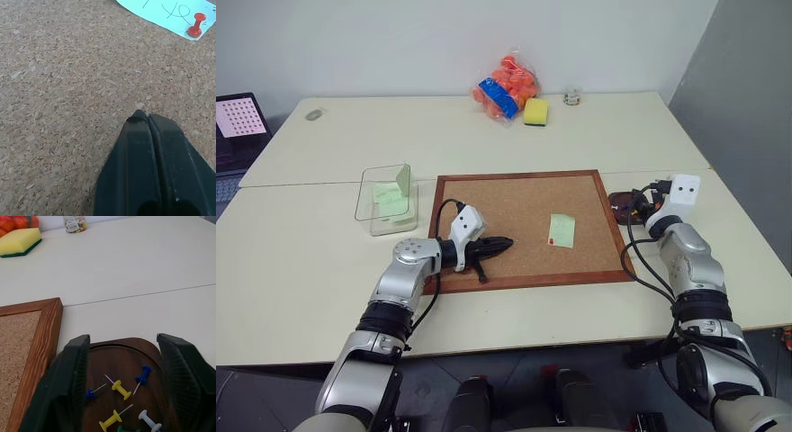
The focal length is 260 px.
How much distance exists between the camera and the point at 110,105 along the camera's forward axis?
11.4 cm

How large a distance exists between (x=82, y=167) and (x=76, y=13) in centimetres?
10.5

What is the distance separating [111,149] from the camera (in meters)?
0.10

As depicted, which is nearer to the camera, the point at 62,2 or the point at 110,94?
the point at 110,94

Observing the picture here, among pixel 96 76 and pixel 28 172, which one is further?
pixel 96 76

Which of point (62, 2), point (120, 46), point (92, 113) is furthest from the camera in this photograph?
point (62, 2)

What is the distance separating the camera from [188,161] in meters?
0.07

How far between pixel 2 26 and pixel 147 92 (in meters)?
0.09

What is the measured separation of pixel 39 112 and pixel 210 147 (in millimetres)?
73

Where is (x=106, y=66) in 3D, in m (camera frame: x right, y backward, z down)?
(-0.001, -0.131, -0.021)

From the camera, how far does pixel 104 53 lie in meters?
0.14

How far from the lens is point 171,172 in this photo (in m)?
0.06

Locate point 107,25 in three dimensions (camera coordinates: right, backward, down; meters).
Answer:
(0.000, -0.154, -0.050)

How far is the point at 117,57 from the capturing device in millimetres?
135

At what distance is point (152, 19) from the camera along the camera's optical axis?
16.0 centimetres

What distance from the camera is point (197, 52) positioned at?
0.462ft

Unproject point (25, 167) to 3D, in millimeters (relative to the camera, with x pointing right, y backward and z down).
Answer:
(-30, -95, 21)

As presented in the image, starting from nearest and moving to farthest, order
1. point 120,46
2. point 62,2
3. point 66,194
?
point 66,194
point 120,46
point 62,2

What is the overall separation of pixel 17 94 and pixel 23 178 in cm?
4.0

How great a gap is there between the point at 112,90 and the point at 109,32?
0.05 meters

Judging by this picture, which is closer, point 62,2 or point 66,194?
point 66,194

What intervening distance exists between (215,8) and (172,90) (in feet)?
0.30

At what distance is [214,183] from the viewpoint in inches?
2.59
